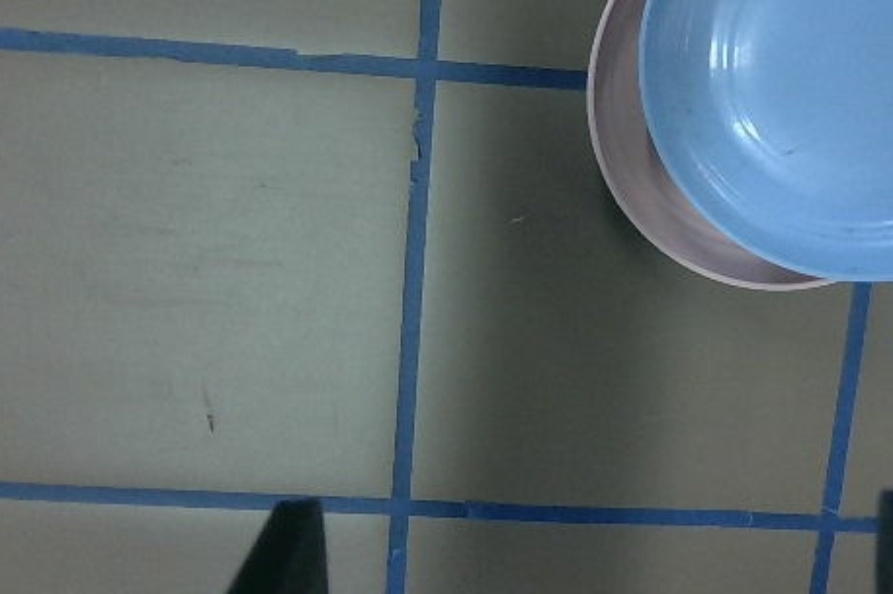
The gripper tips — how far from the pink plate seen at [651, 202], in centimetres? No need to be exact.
31
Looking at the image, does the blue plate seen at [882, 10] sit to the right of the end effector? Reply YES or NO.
YES
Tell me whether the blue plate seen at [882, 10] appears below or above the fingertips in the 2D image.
above
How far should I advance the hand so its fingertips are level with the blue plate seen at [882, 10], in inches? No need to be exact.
10
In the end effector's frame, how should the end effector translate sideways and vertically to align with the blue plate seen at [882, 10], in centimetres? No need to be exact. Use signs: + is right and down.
14, -11
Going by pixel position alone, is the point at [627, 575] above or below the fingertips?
below
